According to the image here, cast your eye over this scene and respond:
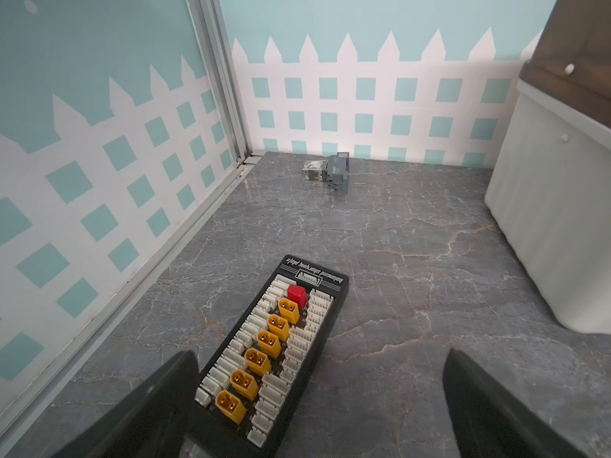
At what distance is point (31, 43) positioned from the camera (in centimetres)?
22.1

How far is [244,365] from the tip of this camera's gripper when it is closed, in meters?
0.106

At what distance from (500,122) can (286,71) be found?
1.104ft

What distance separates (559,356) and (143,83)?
47.9cm

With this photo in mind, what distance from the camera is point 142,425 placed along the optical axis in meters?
0.067

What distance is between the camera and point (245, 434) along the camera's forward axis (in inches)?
6.19

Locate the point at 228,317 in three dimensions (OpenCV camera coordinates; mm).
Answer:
(-68, 73, 234)

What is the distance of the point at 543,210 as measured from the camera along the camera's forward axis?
0.201 metres

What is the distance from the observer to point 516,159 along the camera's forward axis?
238mm

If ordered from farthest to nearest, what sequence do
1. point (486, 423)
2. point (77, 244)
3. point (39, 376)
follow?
point (77, 244) → point (39, 376) → point (486, 423)

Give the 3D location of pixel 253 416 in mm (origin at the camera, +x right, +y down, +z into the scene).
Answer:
(-32, 109, 163)

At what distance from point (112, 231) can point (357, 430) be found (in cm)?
31.5

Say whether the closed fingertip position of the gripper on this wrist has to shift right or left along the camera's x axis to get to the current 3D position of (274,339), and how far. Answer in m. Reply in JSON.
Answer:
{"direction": "left", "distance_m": 0.027}

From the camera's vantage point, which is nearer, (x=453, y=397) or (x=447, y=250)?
(x=453, y=397)

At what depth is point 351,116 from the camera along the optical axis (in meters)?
0.424

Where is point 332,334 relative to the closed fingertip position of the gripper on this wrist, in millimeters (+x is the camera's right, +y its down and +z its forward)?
(18, 33, 116)

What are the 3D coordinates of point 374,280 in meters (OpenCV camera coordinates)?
(0.067, 0.046, 0.246)

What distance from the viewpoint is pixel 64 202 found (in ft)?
0.851

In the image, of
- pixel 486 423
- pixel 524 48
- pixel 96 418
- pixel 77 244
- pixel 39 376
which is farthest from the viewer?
pixel 524 48

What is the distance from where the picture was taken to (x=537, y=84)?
19.6 cm

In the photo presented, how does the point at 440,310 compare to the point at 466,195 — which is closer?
the point at 440,310

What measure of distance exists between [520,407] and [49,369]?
0.341m

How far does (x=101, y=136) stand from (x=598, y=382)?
1.553ft

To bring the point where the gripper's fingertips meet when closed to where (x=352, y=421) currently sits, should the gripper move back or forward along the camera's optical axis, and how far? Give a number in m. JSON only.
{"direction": "forward", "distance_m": 0.073}

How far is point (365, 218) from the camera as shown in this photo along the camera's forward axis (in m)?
0.311

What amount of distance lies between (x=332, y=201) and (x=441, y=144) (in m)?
0.218

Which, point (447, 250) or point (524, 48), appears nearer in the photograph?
point (447, 250)
